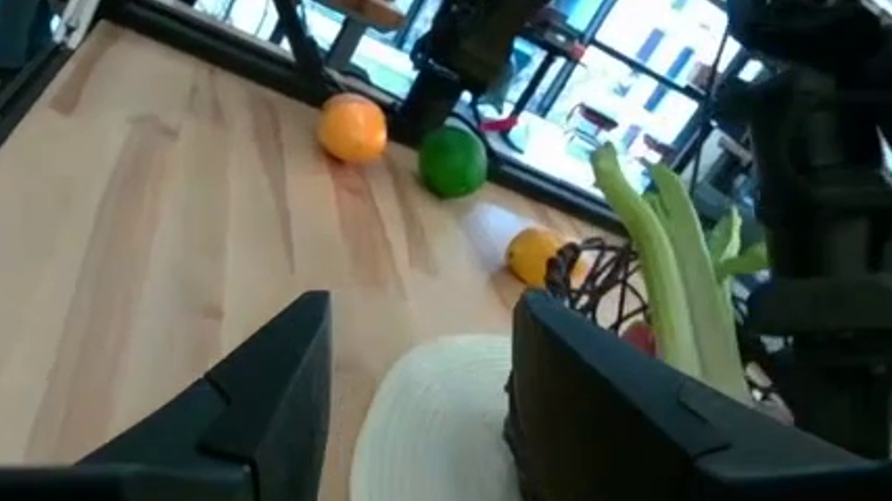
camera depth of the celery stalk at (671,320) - 0.38 metres
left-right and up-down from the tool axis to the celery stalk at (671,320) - 0.16 metres right, then 0.13 metres down
